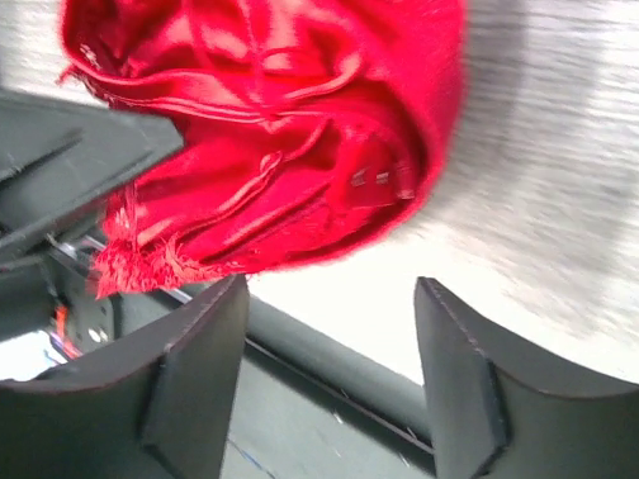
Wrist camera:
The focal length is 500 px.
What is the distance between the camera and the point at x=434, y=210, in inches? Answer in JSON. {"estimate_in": 7.2}
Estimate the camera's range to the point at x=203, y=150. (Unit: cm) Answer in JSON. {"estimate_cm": 18.8}
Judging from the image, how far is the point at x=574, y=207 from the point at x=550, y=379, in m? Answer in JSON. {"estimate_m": 0.097}
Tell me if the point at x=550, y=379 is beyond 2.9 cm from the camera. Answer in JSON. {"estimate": true}
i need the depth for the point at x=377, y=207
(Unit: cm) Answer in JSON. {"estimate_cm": 16.6}
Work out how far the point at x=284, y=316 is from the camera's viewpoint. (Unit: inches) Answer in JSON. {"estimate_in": 10.0}
